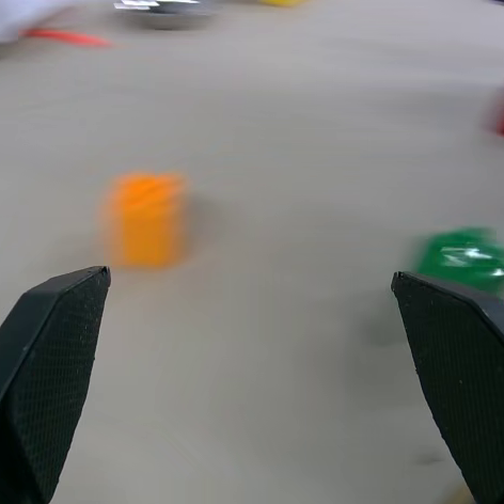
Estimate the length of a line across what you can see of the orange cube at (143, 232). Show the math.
Real size: about 4.7 cm
Opposite edges: (143, 174), (143, 266)
Size in the image = 266 - 174 = 92 px
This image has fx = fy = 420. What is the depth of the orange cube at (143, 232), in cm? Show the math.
Depth = focal length * real size / size in the image = 420 * 4.7 / 92 = 21.5 cm
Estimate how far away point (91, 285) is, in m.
0.09
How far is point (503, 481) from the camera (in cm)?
6.4
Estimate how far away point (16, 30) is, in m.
0.45
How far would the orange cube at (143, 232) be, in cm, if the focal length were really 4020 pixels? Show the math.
Depth = focal length * real size / size in the image = 4020 * 4.7 / 92 = 205.4 cm
